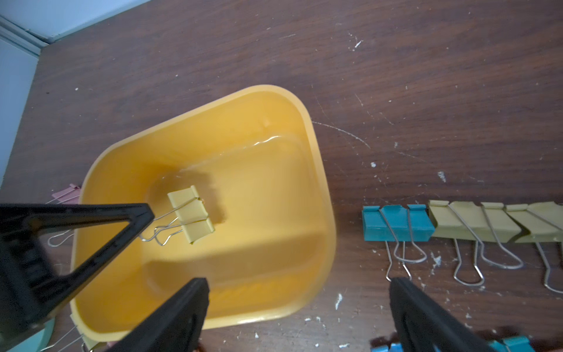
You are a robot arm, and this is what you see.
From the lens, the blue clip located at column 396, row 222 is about 16.7 centimeters away.
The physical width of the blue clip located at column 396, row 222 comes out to 3.0 centimeters.
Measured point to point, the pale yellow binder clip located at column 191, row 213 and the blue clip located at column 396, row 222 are 20.4 centimeters apart.
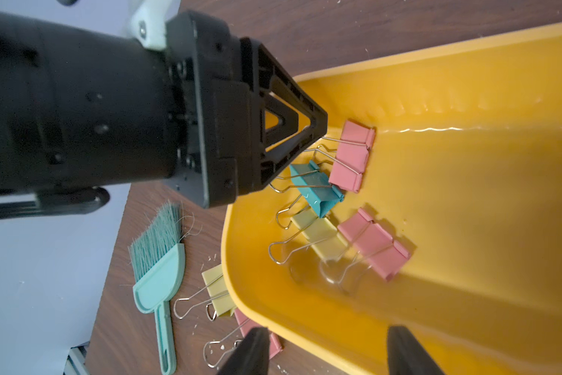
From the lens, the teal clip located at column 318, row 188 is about 22.2 centimeters away.
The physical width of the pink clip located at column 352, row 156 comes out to 2.7 centimeters.
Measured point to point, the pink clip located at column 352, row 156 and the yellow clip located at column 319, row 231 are 6.6 centimeters apart.
